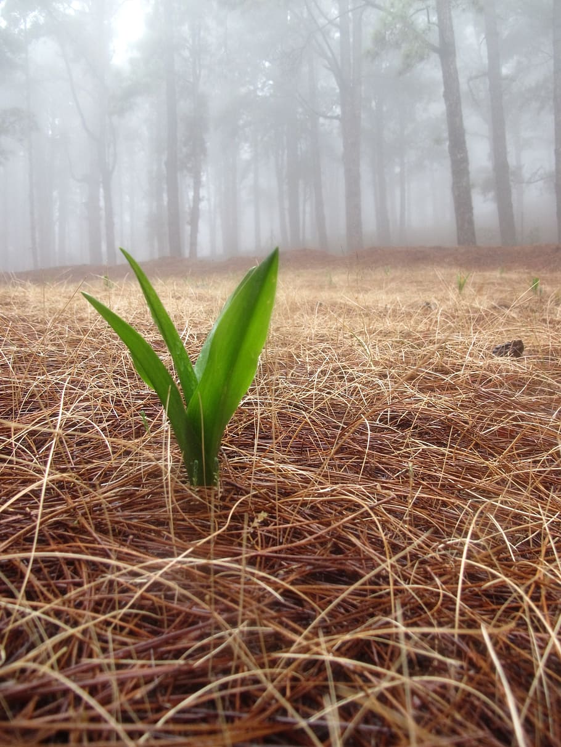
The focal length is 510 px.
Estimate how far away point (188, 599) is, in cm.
23.9
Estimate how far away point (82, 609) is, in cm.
23.2
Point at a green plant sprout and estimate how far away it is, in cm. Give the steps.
Pixel: (210, 367)
Edge pixels: (190, 481), (277, 248)
Size in pixels = √((277 − 190)² + (481 − 248)²) = 249 px
Real size ≈ 15.0 cm
Depth = focal length × real size / size in pixels = 510 × 15.0 / 249 = 30.7 cm
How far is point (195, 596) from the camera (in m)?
0.24
